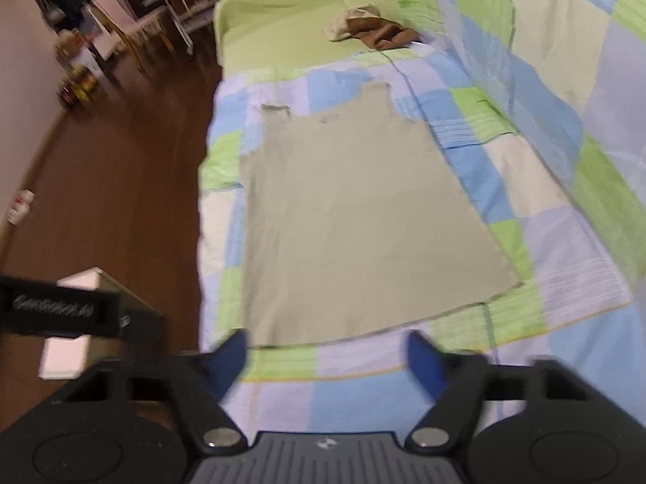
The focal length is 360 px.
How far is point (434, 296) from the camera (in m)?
0.436
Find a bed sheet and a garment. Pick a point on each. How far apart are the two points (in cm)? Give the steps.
Bed sheet: at (574, 312), depth ≈ 36.7 cm
Garment: at (364, 234), depth ≈ 50.8 cm
Offset in the image plane ≈ 27.8 cm
Depth offset = 50.8 − 36.7 = 14.1 cm
Distance = √(offset in the image plane² + depth offset²) = √(27.8² + 14.1²) = 31.2 cm
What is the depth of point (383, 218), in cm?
51.6
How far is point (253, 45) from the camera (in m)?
1.165
